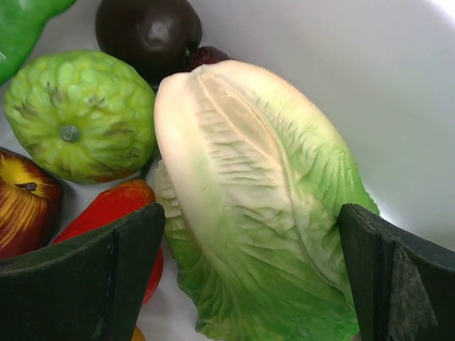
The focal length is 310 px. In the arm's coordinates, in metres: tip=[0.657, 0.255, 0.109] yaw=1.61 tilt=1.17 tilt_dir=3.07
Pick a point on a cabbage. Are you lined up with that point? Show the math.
Cabbage: at (257, 177)
Spot straight below the gripper: (250, 209)
Offset right in the picture ≈ 0.000 m
Offset up in the picture ≈ 0.011 m
Picture right, in the arm's axes = (cos(yaw), sin(yaw)) = (cos(1.61), sin(1.61)) = (-0.039, 0.999)
Picture up, in the arm's axes = (-sin(yaw), cos(yaw)) = (-0.999, -0.039)
Move = offset right * picture right + offset up * picture up = 0.000 * (-0.039, 0.999) + 0.011 * (-0.999, -0.039) = (-0.011, 0.000) m
Target = tip + move = (0.657, 0.255) + (-0.011, 0.000) = (0.646, 0.255) m
Length of the move = sqrt((-0.011)^2 + 0.000^2) = 0.011 m
Lined up (within 0.02 m)? 0.011 < 0.02, so yes
